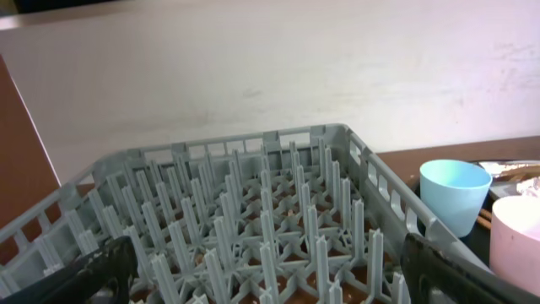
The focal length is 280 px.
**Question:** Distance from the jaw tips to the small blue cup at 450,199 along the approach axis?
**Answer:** 0.200 meters

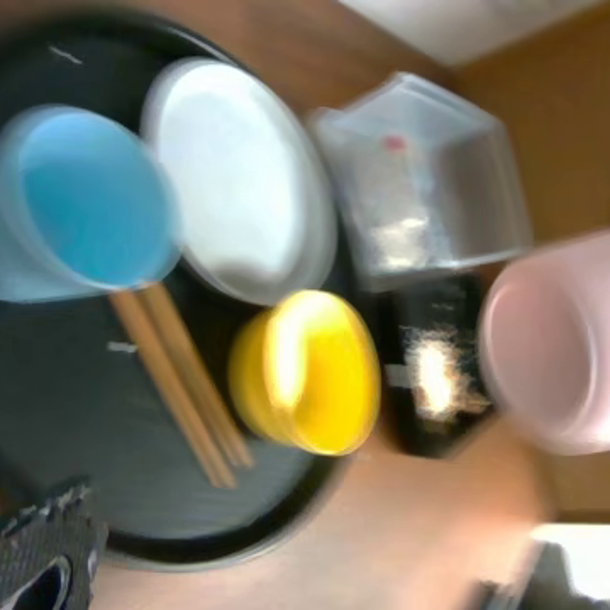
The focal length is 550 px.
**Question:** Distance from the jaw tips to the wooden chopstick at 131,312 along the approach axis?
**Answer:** 0.220 meters

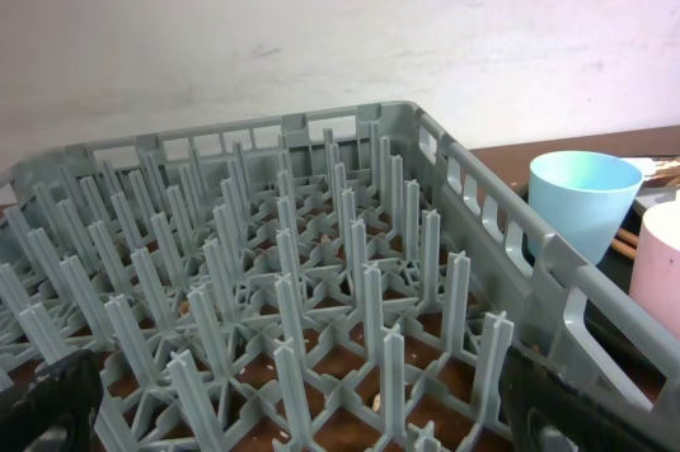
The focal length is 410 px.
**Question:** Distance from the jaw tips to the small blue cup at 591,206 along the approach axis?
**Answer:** 0.212 meters

